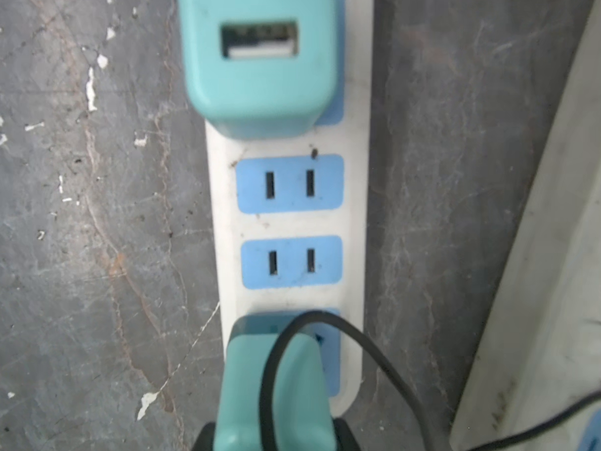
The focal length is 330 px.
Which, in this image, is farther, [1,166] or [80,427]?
[80,427]

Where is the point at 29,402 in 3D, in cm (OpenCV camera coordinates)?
(-12.3, 7.5, 13.5)

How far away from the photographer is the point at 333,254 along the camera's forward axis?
111 millimetres

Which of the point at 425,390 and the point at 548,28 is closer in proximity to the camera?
the point at 548,28

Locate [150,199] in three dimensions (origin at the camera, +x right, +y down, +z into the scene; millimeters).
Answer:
(-60, -10, 127)

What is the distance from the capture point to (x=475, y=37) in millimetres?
134

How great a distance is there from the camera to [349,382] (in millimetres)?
123

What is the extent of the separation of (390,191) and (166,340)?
0.369 feet

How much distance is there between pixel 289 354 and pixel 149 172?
0.281ft

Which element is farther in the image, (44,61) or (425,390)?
(425,390)

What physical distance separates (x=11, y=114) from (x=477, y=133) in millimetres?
178

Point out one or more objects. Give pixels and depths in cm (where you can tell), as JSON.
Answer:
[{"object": "black cable", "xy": [387, 363]}, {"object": "small white power strip", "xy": [354, 210], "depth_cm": 10.9}, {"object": "teal plug", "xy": [302, 412], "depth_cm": 7.0}]

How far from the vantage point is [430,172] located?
0.141 meters

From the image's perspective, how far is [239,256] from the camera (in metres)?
0.106

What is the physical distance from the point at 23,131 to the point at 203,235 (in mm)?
75

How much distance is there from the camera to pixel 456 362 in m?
0.160

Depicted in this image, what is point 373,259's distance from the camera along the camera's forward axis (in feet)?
0.475

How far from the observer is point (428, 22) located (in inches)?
5.13
